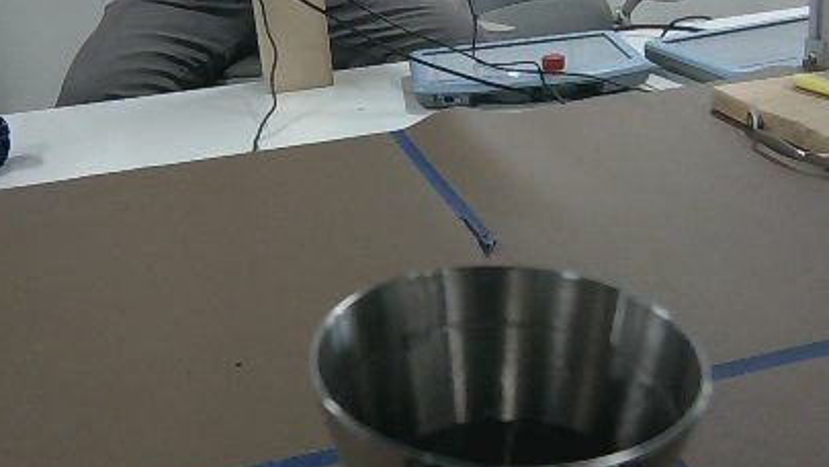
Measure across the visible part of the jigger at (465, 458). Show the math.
Physical span ≈ 5.7 cm
Edges: (342, 458), (678, 458)
Apparent span = 678 - 342 = 336 px
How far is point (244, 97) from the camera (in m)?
1.322
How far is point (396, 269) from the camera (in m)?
0.513
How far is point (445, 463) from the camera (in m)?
0.151
